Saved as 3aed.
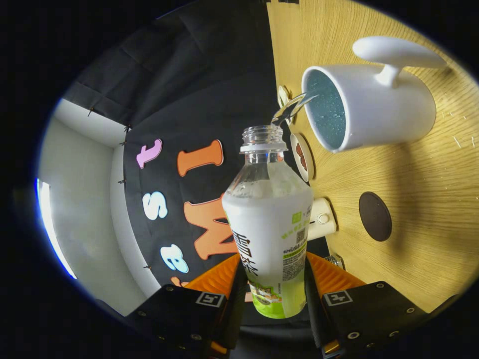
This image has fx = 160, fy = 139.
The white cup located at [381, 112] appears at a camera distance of 6.0 cm.
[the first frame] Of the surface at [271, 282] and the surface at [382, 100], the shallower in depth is the surface at [382, 100].
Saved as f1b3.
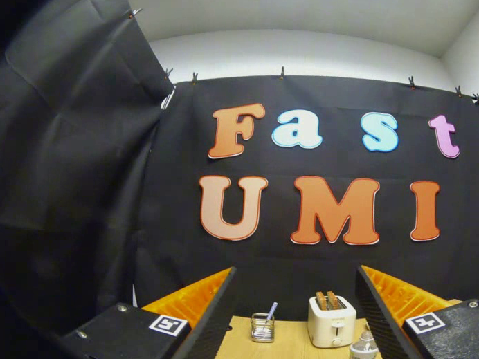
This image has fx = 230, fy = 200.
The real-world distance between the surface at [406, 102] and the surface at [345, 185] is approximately 74.2 cm.
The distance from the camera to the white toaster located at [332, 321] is 44.2 cm.
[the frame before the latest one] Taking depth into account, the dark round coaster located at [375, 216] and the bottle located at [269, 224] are 21.9 cm apart.
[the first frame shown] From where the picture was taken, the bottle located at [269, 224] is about 8.1 cm away.
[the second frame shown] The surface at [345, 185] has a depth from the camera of 80.7 cm.
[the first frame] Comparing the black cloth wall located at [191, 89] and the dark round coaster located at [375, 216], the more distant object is the black cloth wall.
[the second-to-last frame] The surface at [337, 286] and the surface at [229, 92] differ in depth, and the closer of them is the surface at [337, 286].
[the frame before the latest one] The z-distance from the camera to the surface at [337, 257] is 39.5 cm.
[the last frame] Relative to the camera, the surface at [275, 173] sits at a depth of 90.8 cm.
